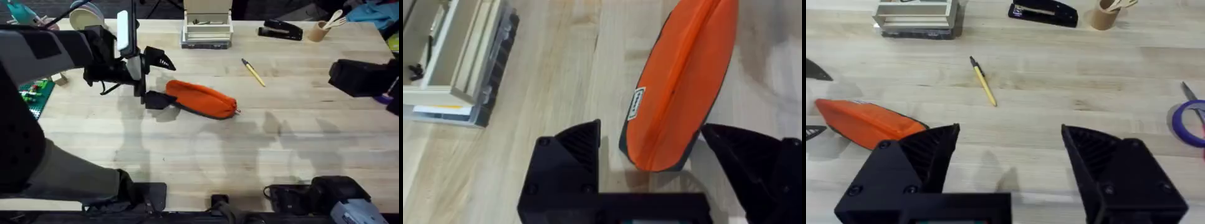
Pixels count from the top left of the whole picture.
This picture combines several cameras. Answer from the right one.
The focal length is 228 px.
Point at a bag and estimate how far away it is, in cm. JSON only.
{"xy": [865, 121], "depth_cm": 43.2}
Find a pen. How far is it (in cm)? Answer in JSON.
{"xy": [984, 82], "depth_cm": 53.4}
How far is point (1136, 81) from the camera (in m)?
0.53
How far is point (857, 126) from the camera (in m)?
0.45
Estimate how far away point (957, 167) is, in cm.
46.9
